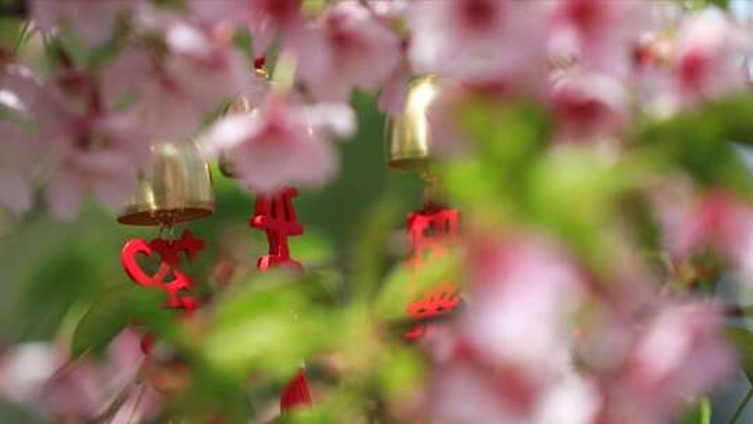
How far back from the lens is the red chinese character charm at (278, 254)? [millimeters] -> Roughly 795 mm from the viewpoint.
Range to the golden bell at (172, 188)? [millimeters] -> That's 785 mm.
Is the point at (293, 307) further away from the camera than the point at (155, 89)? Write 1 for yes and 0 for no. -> 0
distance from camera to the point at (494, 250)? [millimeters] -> The camera is 421 mm from the point at (494, 250).
